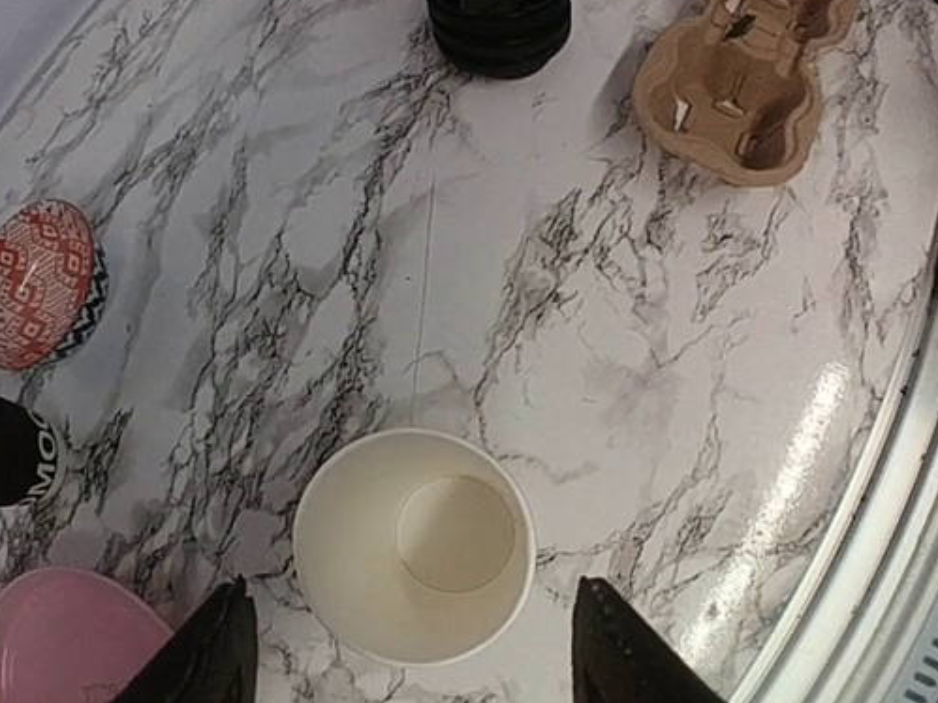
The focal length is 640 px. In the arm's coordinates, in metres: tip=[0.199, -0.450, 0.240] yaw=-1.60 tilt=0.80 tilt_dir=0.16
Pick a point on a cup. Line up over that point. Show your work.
Cup: at (414, 527)
Going straight down, the gripper lands at: (501, 543)
Offset right in the picture ≈ -0.045 m
Offset up in the picture ≈ 0.010 m
Picture right, in the arm's axes = (cos(yaw), sin(yaw)) = (cos(-1.60), sin(-1.60)) = (-0.029, -1.000)
Picture up, in the arm's axes = (-sin(yaw), cos(yaw)) = (1.000, -0.029)
Move = offset right × picture right + offset up × picture up = -0.045 × (-0.029, -1.000) + 0.010 × (1.000, -0.029) = (0.011, 0.045) m
Target = tip + move = (0.199, -0.450) + (0.011, 0.045) = (0.210, -0.405) m
Distance to move = √(0.011² + 0.045²) = 0.046 m
Already lined up (within 0.02 m)? 0.046 ≥ 0.02, so no
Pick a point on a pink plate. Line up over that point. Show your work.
Pink plate: at (66, 638)
Going straight down, the gripper lands at: (501, 543)
Offset right in the picture ≈ -0.274 m
Offset up in the picture ≈ -0.078 m
Picture right, in the arm's axes = (cos(yaw), sin(yaw)) = (cos(-1.60), sin(-1.60)) = (-0.029, -1.000)
Picture up, in the arm's axes = (-sin(yaw), cos(yaw)) = (1.000, -0.029)
Move = offset right × picture right + offset up × picture up = -0.274 × (-0.029, -1.000) + (-0.078) × (1.000, -0.029) = (-0.070, 0.276) m
Target = tip + move = (0.199, -0.450) + (-0.070, 0.276) = (0.129, -0.174) m
Distance to move = √((-0.070)² + 0.276²) = 0.285 m
Already lined up (within 0.02 m)? 0.285 ≥ 0.02, so no
